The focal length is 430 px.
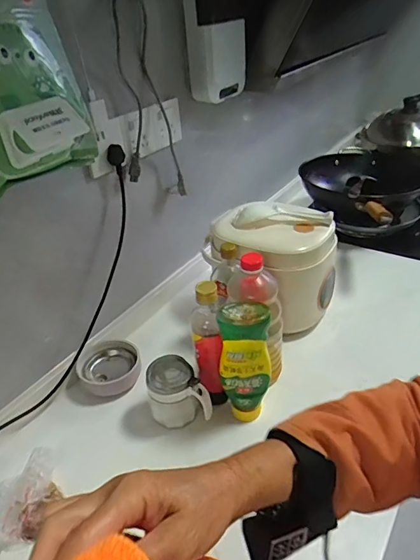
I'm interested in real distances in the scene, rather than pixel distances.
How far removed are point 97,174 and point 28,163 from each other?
255mm

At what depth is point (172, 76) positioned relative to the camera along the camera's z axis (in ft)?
3.109

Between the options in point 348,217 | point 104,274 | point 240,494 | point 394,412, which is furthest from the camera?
point 348,217

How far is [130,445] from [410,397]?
1.693 feet

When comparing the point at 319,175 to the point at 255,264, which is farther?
the point at 319,175

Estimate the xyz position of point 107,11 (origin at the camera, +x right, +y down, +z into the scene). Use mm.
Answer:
(-170, -445, 709)

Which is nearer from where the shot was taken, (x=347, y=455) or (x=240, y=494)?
(x=240, y=494)

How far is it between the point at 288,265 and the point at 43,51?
52.1 centimetres

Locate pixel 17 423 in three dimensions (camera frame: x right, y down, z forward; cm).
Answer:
(-34.1, 25.4, 75.8)

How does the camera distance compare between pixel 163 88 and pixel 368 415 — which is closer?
pixel 368 415

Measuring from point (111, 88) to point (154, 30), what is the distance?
0.729 feet

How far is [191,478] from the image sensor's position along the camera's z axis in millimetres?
270

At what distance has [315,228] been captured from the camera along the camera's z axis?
86.1 cm

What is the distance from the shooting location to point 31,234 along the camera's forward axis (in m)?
0.757

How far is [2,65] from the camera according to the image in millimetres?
470

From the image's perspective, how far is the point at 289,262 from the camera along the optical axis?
0.809m

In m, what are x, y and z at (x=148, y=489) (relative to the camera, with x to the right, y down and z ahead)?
(-0.036, 0.122, 0.251)

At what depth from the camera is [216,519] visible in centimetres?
25.6

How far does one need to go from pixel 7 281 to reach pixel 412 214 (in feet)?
3.704

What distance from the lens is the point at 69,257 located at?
818 millimetres

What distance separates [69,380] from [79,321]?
0.114 metres

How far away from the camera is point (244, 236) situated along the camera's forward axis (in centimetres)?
88.8

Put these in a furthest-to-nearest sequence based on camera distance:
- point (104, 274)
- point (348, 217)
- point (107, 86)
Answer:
point (348, 217) > point (104, 274) > point (107, 86)
